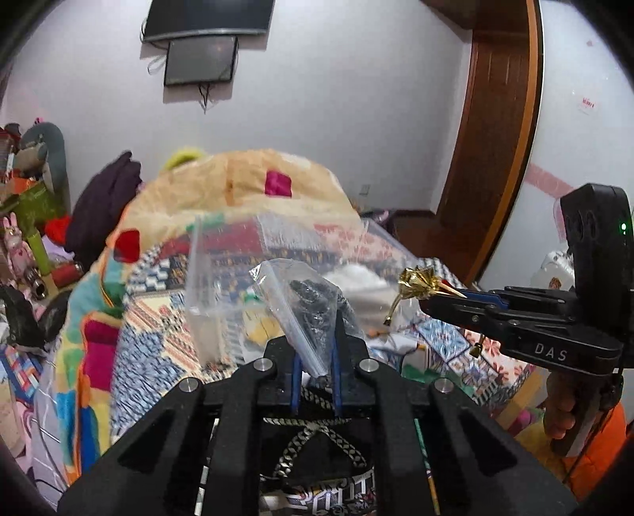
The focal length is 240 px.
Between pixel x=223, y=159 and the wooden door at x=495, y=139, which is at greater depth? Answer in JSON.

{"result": "wooden door at x=495, y=139"}

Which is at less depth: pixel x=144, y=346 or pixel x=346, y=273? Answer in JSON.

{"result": "pixel x=144, y=346"}

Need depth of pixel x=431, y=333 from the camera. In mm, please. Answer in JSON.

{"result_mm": 279}

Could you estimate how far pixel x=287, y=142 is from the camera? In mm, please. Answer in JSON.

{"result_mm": 1444}

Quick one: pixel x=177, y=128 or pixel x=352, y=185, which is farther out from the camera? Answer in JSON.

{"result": "pixel x=352, y=185"}

